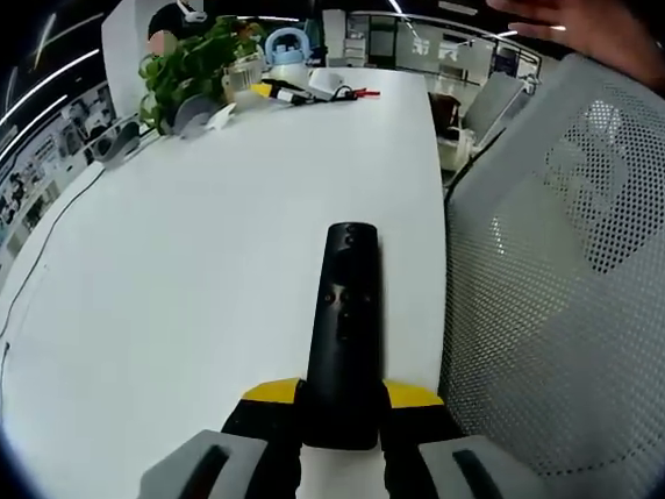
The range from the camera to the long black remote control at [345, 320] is 12 cm.
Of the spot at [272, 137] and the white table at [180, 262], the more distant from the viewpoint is the spot at [272, 137].
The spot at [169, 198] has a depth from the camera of 26 cm.
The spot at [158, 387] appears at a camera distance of 11 cm.
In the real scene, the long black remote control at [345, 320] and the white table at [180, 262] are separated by 16 cm, point to point.
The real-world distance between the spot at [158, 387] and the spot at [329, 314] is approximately 13 cm.
